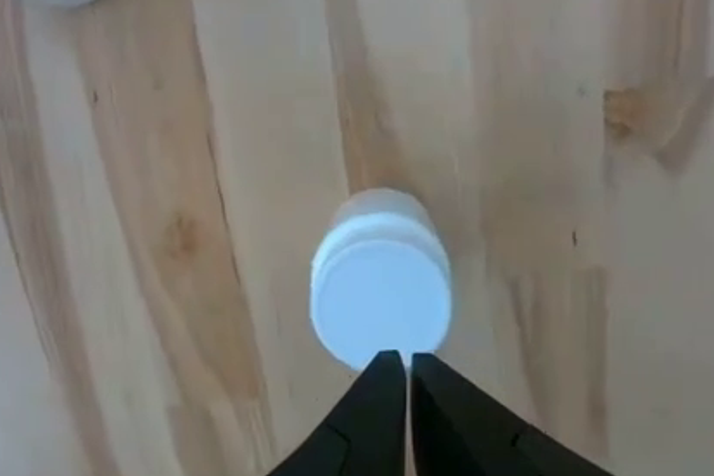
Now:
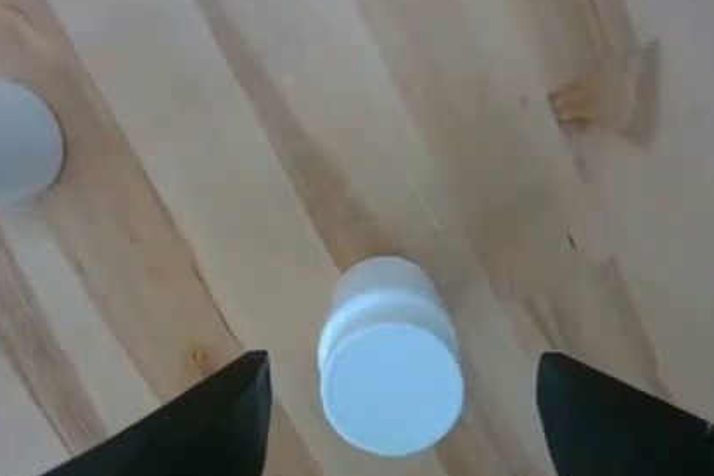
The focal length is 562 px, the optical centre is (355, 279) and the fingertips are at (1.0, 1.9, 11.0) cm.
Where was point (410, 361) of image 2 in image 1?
[409, 287]
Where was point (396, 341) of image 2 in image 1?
[403, 264]
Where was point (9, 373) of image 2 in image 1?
out of view
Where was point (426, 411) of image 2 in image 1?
[408, 334]
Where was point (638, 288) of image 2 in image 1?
[615, 304]
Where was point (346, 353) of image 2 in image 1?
[350, 259]
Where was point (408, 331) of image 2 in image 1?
[418, 258]
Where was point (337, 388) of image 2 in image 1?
[331, 289]
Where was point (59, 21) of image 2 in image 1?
out of view
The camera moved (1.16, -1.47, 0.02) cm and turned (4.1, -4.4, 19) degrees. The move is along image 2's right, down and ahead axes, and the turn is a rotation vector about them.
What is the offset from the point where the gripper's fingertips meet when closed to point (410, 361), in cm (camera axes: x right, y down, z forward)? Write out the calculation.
In image 1: (409, 287)
Lens distortion: small
Without the rotation = (409, 287) rotated by (-4.1, 4.4, -19) degrees = (459, 301)
Parallax in y = 301 - 361 = -60 px
Pixels from centre = 301 - 279 = 22 px
Depth = (focal length * move down - pixels from centre * move ahead) / parallax = (562 * (-1.47) - 22 * 0.02) / (-60) = (-826.14 - 0.44) / (-60) = -826.58 / (-60) = 13.8 cm
Right of the camera = (x - centre x) * depth / focal length = (410 - 355) * 13.8 / 562 = 1.4 cm
Down from the camera = (y - centre y) * depth / focal length = (361 - 279) * 13.8 / 562 = 2.0 cm
Offset = (right, down, depth) - fingertips = (1.4, 2.0, 13.8) - (1.0, 1.9, 11.0) = (0.4, 0.1, 2.8) cm
If I closed now, would that point be between the fingertips? no
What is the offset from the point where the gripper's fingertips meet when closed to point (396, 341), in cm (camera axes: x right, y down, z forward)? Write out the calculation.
In image 1: (403, 264)
Lens distortion: small
Without the rotation = (403, 264) rotated by (-4.1, 4.4, -19) degrees = (445, 281)
Parallax in y = 281 - 341 = -60 px
Pixels from centre = 281 - 279 = 2 px
Depth = (focal length * move down - pixels from centre * move ahead) / parallax = (562 * (-1.47) - 2 * 0.02) / (-60) = (-826.14 - 0.04) / (-60) = -826.18 / (-60) = 13.8 cm
Right of the camera = (x - centre x) * depth / focal length = (396 - 355) * 13.8 / 562 = 1.0 cm
Down from the camera = (y - centre y) * depth / focal length = (341 - 279) * 13.8 / 562 = 1.5 cm
Offset = (right, down, depth) - fingertips = (1.0, 1.5, 13.8) - (1.0, 1.9, 11.0) = (0.0, -0.4, 2.8) cm
If I closed now, would that point be between the fingertips? no
